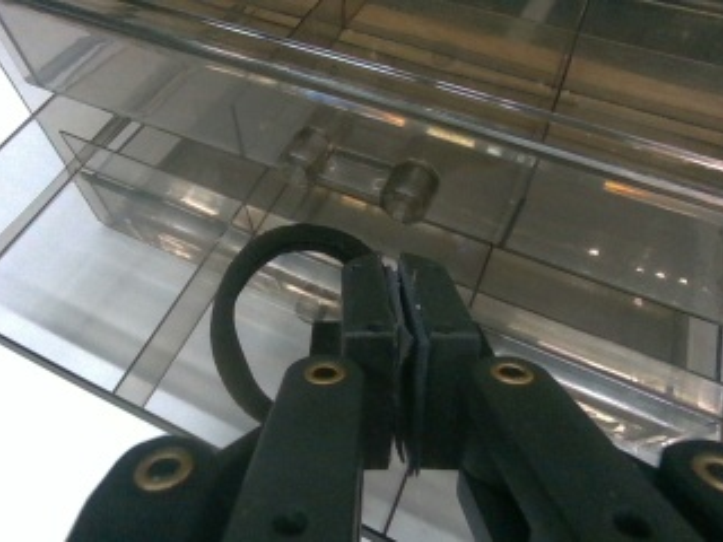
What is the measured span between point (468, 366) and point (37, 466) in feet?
0.502

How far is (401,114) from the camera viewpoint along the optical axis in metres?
0.098

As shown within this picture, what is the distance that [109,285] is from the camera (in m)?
0.190

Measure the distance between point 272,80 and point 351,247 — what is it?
1.58 inches

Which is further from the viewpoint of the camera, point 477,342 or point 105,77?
point 105,77

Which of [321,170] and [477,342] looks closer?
[477,342]

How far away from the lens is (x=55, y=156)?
0.170 meters

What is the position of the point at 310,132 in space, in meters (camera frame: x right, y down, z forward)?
(-0.012, -0.032, 0.112)

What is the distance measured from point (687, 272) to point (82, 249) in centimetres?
20.7

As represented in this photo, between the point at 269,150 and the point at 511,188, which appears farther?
the point at 269,150

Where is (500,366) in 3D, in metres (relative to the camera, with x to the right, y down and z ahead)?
(0.021, 0.014, 0.075)

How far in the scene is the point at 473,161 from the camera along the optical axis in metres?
0.101

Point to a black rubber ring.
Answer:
(240, 308)

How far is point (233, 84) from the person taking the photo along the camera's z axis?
0.111 meters

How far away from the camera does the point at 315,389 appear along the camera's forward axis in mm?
68

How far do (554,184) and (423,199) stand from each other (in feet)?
0.087

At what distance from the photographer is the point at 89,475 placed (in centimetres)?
15.4

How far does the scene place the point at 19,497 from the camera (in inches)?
5.86
